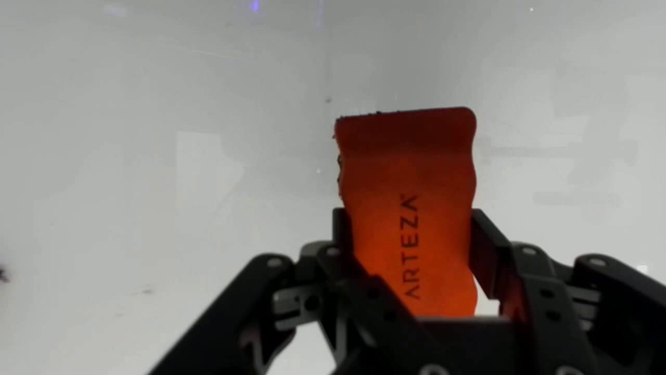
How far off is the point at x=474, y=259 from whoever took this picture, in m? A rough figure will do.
roughly 0.15 metres
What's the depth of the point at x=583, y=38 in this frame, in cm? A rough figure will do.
roughly 28 centimetres
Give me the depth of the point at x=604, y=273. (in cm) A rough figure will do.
roughly 11 centimetres
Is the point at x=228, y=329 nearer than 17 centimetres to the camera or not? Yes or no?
yes
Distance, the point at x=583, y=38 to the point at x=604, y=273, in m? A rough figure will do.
roughly 0.23 metres
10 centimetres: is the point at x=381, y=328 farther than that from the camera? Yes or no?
no
